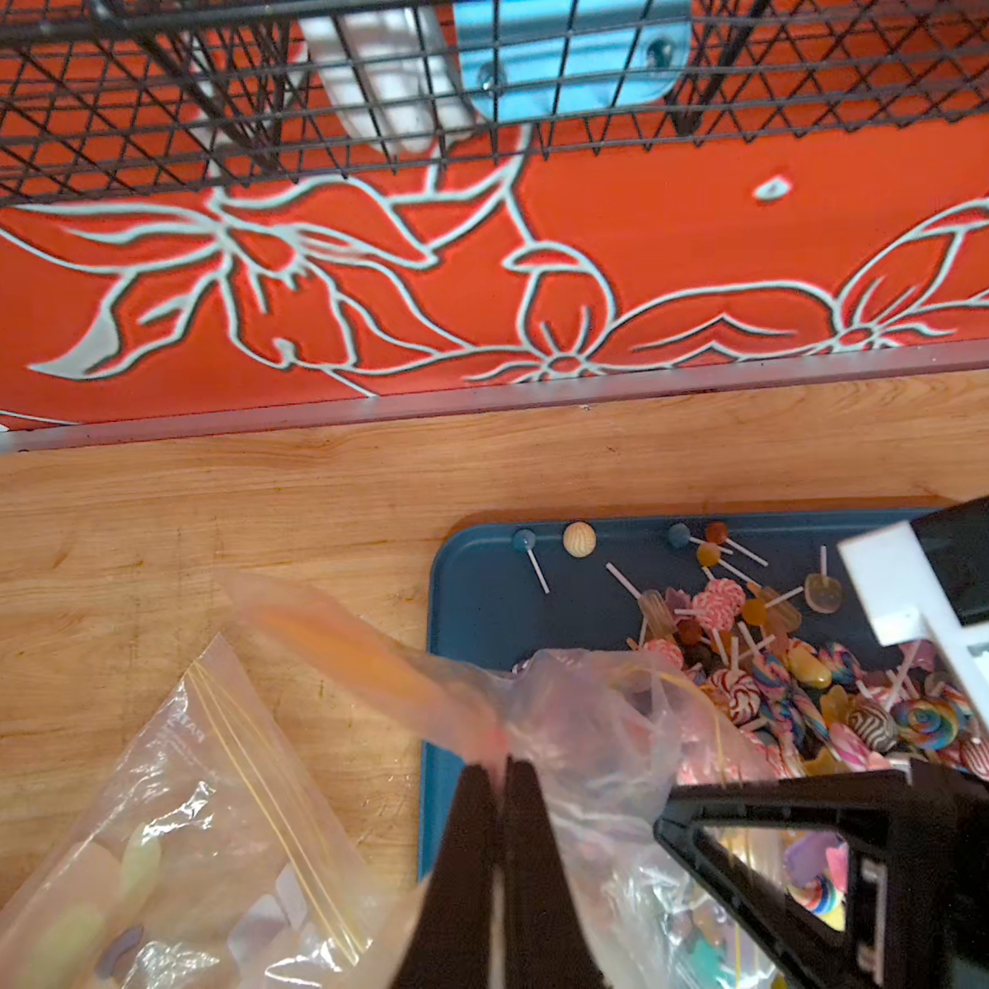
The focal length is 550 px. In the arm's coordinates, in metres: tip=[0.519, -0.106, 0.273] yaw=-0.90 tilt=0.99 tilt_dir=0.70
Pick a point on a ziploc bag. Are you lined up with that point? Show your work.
Ziploc bag: at (202, 883)
Where the gripper would land if lowered vertically: (512, 811)
Error right in the picture ≈ -0.170 m
Error up in the picture ≈ -0.031 m
Picture right, in the arm's axes = (cos(yaw), sin(yaw)) = (cos(-0.90), sin(-0.90)) = (0.622, -0.783)
Picture up, in the arm's axes = (-sin(yaw), cos(yaw)) = (0.783, 0.622)
Move = error right × picture right + error up × picture up = -0.170 × (0.622, -0.783) + (-0.031) × (0.783, 0.622) = (-0.130, 0.114) m
New position = tip + move = (0.519, -0.106) + (-0.130, 0.114) = (0.389, 0.008) m
Length of the move = √((-0.130)² + 0.114²) = 0.173 m
Lined up (within 0.02 m)? 0.173 ≥ 0.02, so no
